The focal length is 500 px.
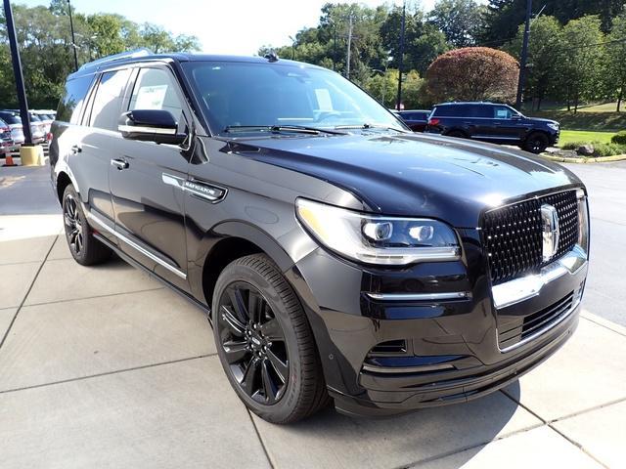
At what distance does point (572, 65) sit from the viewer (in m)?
45.1

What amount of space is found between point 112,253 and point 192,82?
2694 millimetres

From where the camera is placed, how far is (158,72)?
10.9 ft

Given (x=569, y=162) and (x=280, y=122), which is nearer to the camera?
(x=280, y=122)

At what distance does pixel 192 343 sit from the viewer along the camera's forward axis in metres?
3.40

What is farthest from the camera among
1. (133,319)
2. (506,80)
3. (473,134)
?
(506,80)

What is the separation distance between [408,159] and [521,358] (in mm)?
1038

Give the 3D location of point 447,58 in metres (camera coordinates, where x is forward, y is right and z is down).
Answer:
(37.94, 10.17, -13.35)

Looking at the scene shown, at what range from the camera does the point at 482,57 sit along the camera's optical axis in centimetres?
3634

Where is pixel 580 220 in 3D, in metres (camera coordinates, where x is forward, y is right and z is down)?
(2.74, 1.46, -0.08)

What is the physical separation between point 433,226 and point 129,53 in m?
3.92

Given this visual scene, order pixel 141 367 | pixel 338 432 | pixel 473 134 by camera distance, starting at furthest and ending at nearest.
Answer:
pixel 473 134 > pixel 141 367 > pixel 338 432

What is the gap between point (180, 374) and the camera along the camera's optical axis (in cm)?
301

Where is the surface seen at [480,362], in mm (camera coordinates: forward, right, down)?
(2008, 671, 515)

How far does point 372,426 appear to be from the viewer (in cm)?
254

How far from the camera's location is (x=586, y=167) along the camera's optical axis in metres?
14.9

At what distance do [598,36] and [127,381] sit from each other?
53.1m

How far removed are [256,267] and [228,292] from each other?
341mm

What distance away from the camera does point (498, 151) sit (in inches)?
116

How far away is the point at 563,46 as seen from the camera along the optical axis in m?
45.7

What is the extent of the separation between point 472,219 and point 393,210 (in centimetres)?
32

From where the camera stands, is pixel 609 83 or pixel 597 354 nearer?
pixel 597 354

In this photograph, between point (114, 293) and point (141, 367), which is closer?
point (141, 367)
